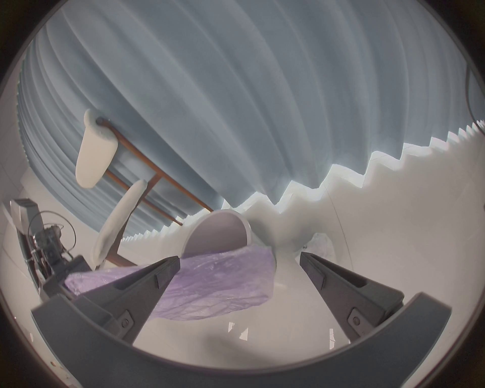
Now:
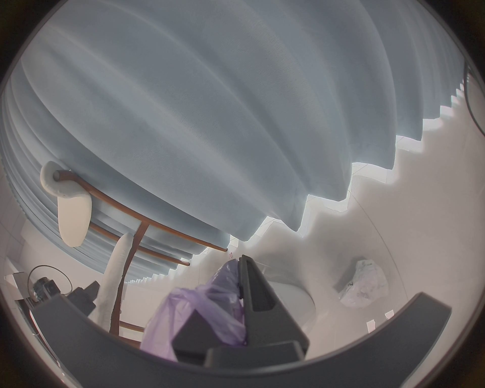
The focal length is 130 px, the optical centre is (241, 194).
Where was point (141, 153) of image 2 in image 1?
[174, 120]
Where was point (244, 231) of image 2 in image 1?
[234, 198]
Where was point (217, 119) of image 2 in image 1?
[234, 110]
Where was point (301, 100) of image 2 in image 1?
[288, 109]
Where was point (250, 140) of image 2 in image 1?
[252, 127]
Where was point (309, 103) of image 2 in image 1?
[293, 112]
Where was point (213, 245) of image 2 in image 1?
[208, 207]
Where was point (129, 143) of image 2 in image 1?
[167, 110]
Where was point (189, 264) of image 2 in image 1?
[182, 223]
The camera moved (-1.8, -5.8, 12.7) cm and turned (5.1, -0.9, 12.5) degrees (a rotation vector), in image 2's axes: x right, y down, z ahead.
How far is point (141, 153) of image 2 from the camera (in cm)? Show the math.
Same point in image 1: (174, 120)
Lens distortion: too large to triangulate
Depth: about 25.3 cm
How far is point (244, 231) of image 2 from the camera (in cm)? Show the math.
Same point in image 1: (234, 198)
Lens distortion: small
Without the rotation = (234, 198) rotated by (-5.1, 0.9, -12.5) degrees = (238, 211)
Disparity in y = 211 - 231 = -20 px
Pixels from centre = 211 - 194 = 17 px
Depth = (focal length * move down - pixels from centre * move ahead) / disparity = (130 * (-5.8) - 17 * 12.7) / (-20) = (-754 - 215.9) / (-20) = -969.9 / (-20) = 48.5 cm
